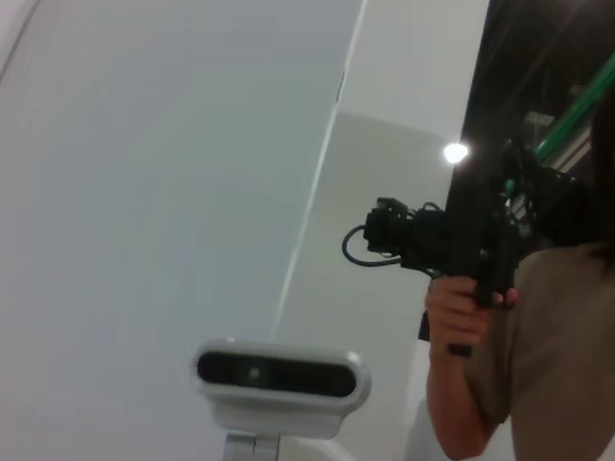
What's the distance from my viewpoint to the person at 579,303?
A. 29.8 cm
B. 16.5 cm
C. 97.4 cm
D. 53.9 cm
C. 97.4 cm
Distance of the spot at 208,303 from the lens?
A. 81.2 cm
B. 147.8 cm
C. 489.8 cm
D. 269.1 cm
A. 81.2 cm
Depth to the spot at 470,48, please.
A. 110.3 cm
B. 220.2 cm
B. 220.2 cm
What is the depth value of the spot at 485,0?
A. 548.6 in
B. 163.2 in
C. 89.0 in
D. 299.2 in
C. 89.0 in
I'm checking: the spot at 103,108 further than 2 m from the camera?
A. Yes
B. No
B. No
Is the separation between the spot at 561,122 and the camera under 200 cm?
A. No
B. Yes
A. No
